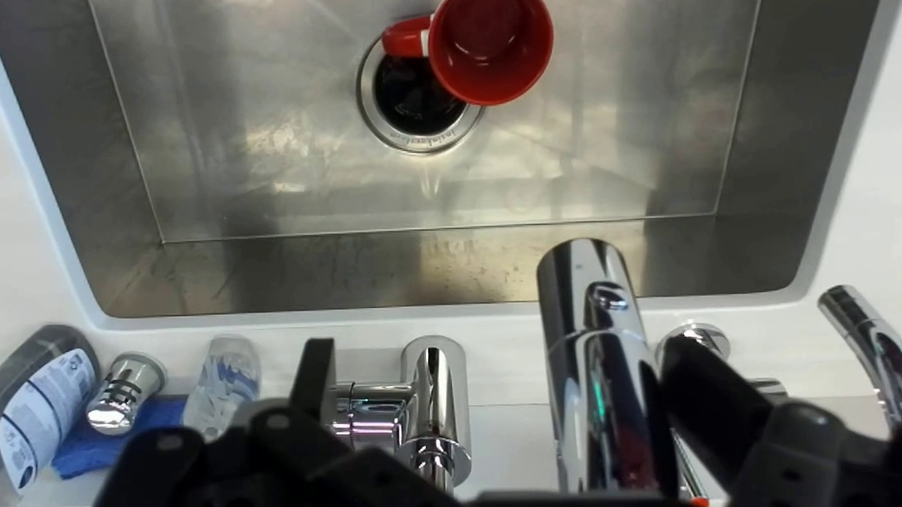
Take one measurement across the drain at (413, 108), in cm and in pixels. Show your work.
True span ≈ 11.5 cm
Endpoints: (361, 63), (455, 144)
Span in the image = √((455 − 361)² + (144 − 63)²) = 124 px
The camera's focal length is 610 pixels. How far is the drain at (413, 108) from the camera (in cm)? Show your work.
Depth = focal length × true span / span in the image = 610 × 11.5 / 124 = 56.6 cm
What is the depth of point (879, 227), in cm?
44.0
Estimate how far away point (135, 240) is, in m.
0.587
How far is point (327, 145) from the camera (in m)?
0.592
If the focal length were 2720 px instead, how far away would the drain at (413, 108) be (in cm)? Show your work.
Depth = focal length × true span / span in the image = 2720 × 11.5 / 124 = 252.3 cm
